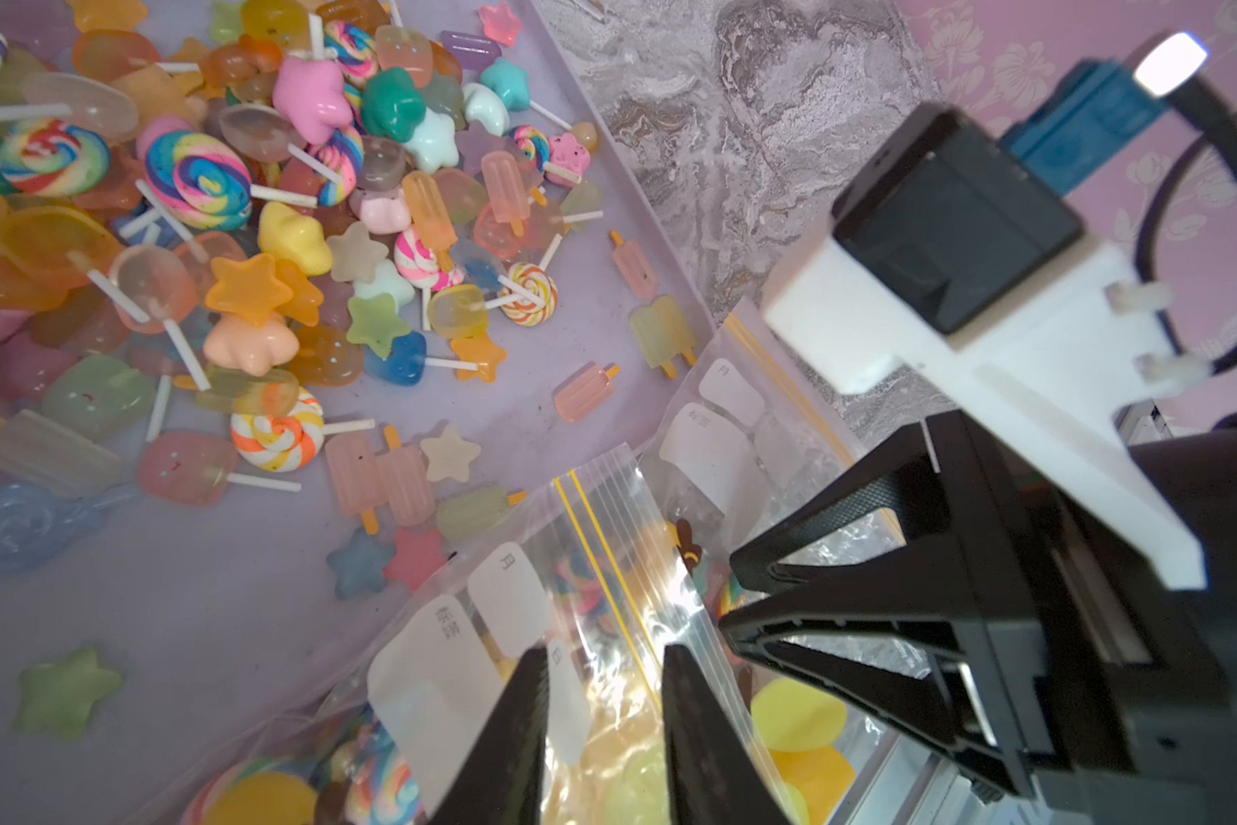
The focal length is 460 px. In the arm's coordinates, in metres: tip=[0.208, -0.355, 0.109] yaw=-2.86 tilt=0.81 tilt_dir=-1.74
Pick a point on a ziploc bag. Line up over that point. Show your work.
Ziploc bag: pixel (574, 579)
Going straight down, the gripper lands at: (548, 627)
Offset right in the image ≈ 0.009 m
Offset up in the image ≈ 0.011 m
Image right, in the arm's axes = (cos(yaw), sin(yaw)) = (cos(-2.86), sin(-2.86)) = (-0.961, -0.278)
Image up, in the arm's axes = (-sin(yaw), cos(yaw)) = (0.278, -0.961)
Move = offset right · image right + offset up · image up = 0.009 · (-0.961, -0.278) + 0.011 · (0.278, -0.961) = (-0.006, -0.013) m
New position = tip + move = (0.208, -0.355) + (-0.006, -0.013) = (0.202, -0.368) m
Length of the move = √((-0.006)² + (-0.013)²) = 0.014 m
Lined up before the move (within 0.02 m)? 0.014 < 0.02, so yes
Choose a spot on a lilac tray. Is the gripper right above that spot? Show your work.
Lilac tray: pixel (198, 594)
Going straight down, the gripper lands at: (548, 627)
Offset right in the image ≈ -0.097 m
Offset up in the image ≈ 0.007 m
Image right, in the arm's axes = (cos(yaw), sin(yaw)) = (cos(-2.86), sin(-2.86)) = (-0.961, -0.278)
Image up, in the arm's axes = (-sin(yaw), cos(yaw)) = (0.278, -0.961)
Move = offset right · image right + offset up · image up = -0.097 · (-0.961, -0.278) + 0.007 · (0.278, -0.961) = (0.095, 0.020) m
New position = tip + move = (0.208, -0.355) + (0.095, 0.020) = (0.303, -0.335) m
Length of the move = √(0.095² + 0.020²) = 0.097 m
Lined up (within 0.02 m)? 0.097 ≥ 0.02, so no
